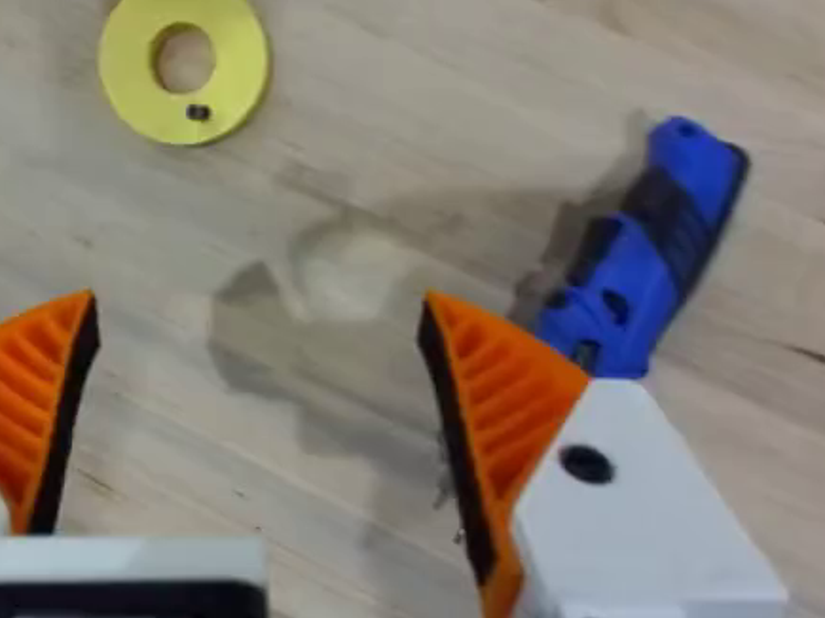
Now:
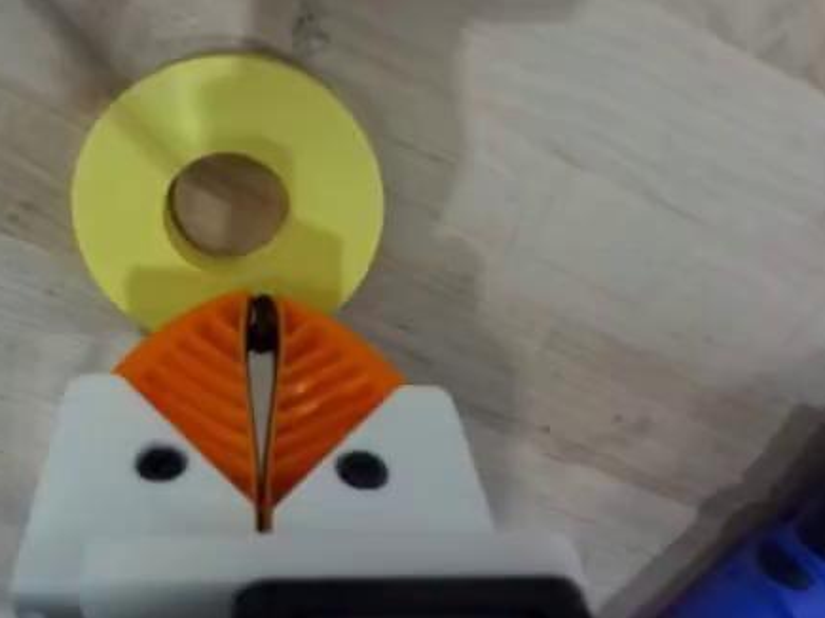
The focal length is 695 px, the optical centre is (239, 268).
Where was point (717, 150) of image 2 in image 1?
[460, 25]
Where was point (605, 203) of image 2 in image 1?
[401, 59]
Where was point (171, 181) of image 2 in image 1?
[151, 45]
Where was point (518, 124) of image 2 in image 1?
[342, 13]
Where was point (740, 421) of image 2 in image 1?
[526, 216]
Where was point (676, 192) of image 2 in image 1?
[442, 51]
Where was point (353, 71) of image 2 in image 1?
out of view
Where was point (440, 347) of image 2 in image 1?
[315, 159]
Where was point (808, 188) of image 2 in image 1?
[522, 46]
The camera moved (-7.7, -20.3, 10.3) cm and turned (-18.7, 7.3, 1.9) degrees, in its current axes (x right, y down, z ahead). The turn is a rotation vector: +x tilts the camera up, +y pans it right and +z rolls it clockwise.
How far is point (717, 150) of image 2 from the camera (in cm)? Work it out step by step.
Same point in image 1: (460, 25)
Lens distortion: small
Corrected for the turn = (460, 25) rotated by (18.7, -7.3, -1.9) degrees = (384, -267)
Shift in y = -267 - 150 = -417 px
Pixels from centre = -267 - 268 = -535 px
Depth = (focal length * move down - pixels from centre * move ahead) / shift = (695 * (-20.3) - (-535) * 10.3) / (-417) = (-14108.5 - (-5510.5)) / (-417) = -8598 / (-417) = 20.6 cm
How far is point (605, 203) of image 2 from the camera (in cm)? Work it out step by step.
Same point in image 1: (401, 59)
Lens distortion: small
Corrected for the turn = (401, 59) rotated by (18.7, -7.3, -1.9) degrees = (317, -223)
Shift in y = -223 - 203 = -426 px
Pixels from centre = -223 - 268 = -491 px
Depth = (focal length * move down - pixels from centre * move ahead) / shift = (695 * (-20.3) - (-491) * 10.3) / (-426) = (-14108.5 - (-5057.3)) / (-426) = -9051.2 / (-426) = 21.2 cm
